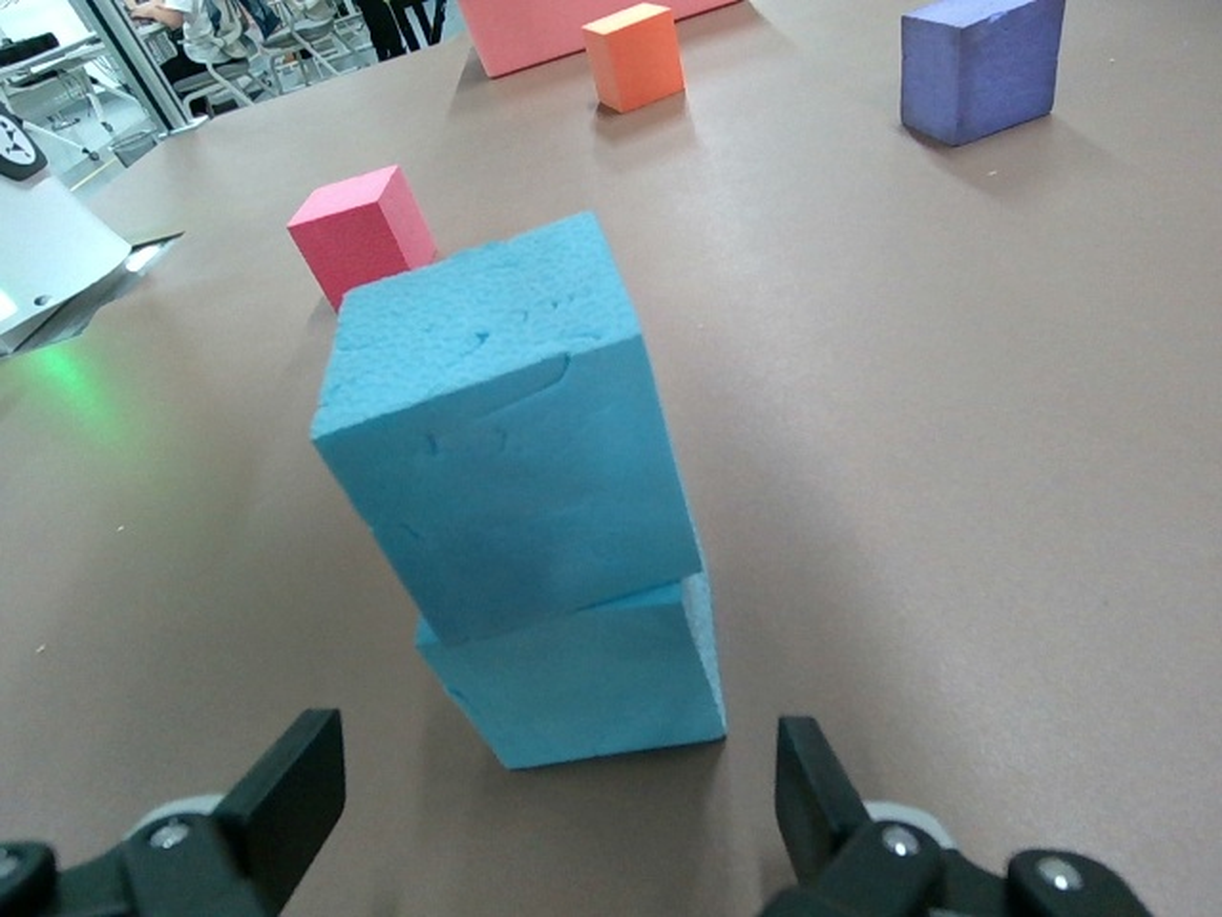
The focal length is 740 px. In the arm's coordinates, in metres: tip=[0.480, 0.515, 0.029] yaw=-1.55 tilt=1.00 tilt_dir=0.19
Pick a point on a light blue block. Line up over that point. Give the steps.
Light blue block: at (617, 677)
Spot straight below the gripper: (617, 811)
Gap right in the picture ≈ 0.010 m
Gap up in the picture ≈ 0.017 m
Picture right, in the arm's axes = (cos(yaw), sin(yaw)) = (cos(-1.55), sin(-1.55)) = (0.021, -1.000)
Picture up, in the arm's axes = (-sin(yaw), cos(yaw)) = (1.000, 0.021)
Move = gap right × picture right + gap up × picture up = 0.010 × (0.021, -1.000) + 0.017 × (1.000, 0.021) = (0.017, -0.010) m
New position = tip + move = (0.480, 0.515) + (0.017, -0.010) = (0.497, 0.505) m
Length of the move = √(0.017² + (-0.010)²) = 0.01972 m
Lined up before moving (within 0.02 m)? 0.01972 < 0.02, so yes
